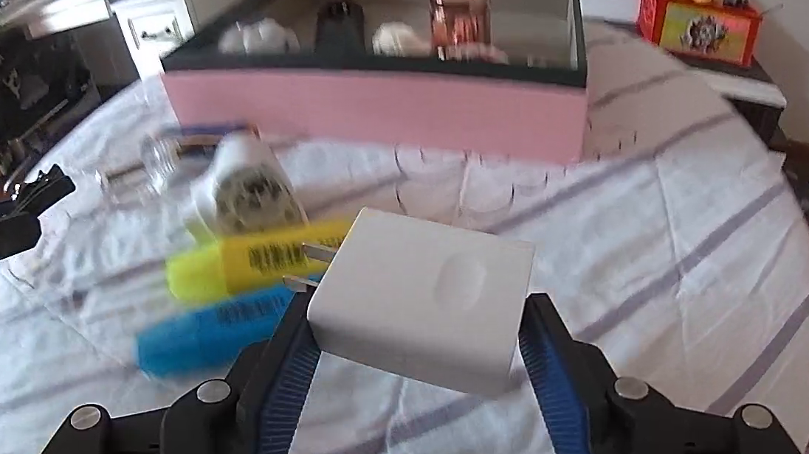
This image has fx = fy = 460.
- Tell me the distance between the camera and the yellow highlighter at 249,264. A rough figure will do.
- approx. 186 millimetres
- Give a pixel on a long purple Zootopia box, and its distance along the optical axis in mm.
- no long purple Zootopia box visible
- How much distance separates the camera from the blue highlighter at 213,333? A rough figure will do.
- approx. 158 millimetres
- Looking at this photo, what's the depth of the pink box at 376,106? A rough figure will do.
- approx. 252 millimetres
